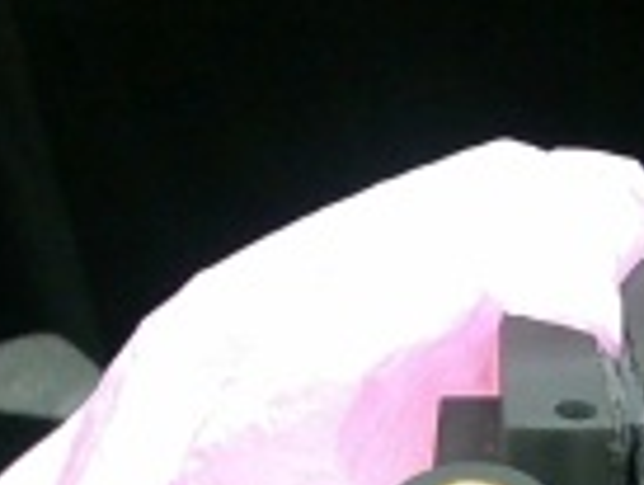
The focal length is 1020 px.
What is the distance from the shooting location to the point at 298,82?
4.225 ft

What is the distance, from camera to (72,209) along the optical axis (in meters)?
1.50

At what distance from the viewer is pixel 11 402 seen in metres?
1.90

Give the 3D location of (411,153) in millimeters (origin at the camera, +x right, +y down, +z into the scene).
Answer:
(115, -110, 1285)

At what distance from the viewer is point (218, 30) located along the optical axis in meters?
1.29

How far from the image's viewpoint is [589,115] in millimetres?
1180

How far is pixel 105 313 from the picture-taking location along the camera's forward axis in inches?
62.49

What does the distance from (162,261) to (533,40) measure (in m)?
0.63

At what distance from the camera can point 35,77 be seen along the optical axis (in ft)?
4.63

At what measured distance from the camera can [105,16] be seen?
4.380 ft

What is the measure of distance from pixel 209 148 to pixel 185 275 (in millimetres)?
218

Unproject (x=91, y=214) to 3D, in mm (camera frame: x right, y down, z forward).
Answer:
(-309, -35, 1501)

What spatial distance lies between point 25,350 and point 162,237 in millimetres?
574
